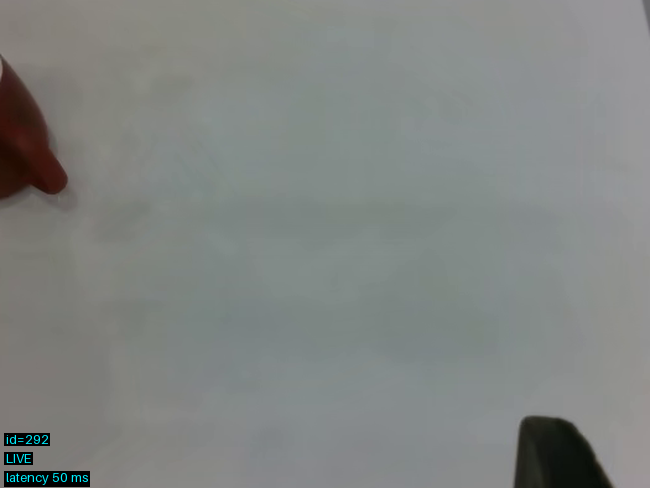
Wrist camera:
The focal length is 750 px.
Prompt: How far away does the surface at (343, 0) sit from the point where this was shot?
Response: 679 mm

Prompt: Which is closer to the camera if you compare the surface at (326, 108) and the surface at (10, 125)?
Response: the surface at (10, 125)

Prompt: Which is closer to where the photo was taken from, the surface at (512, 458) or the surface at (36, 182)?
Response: the surface at (512, 458)

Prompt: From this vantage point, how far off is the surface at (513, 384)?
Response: 499 mm

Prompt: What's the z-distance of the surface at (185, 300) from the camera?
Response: 526 mm

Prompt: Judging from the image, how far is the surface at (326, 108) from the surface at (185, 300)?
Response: 201 mm

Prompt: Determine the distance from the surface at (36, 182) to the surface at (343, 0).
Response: 311 mm

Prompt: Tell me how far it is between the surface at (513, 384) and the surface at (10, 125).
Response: 381 mm

